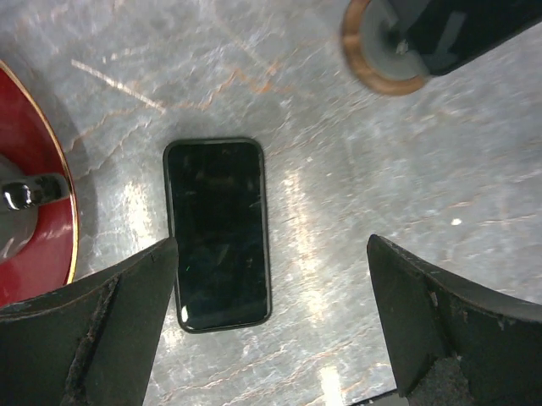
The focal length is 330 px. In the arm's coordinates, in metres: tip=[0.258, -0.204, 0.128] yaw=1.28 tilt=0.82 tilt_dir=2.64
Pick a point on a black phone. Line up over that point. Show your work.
Black phone: at (215, 178)
Going straight down, the gripper lands at: (243, 217)
Offset right in the image ~ -0.021 m
Offset up in the image ~ 0.030 m
Image right, in the arm's axes = (cos(yaw), sin(yaw)) = (cos(1.28), sin(1.28)) = (0.287, 0.958)
Image up, in the arm's axes = (-sin(yaw), cos(yaw)) = (-0.958, 0.287)
Move = offset right * image right + offset up * image up = -0.021 * (0.287, 0.958) + 0.030 * (-0.958, 0.287) = (-0.035, -0.012) m
Goal = tip + move = (0.258, -0.204) + (-0.035, -0.012) = (0.223, -0.216) m
Distance to move = sqrt((-0.035)**2 + (-0.012)**2) = 0.037 m
Lined up to begin with (within 0.02 m)? 0.037 >= 0.02, so no
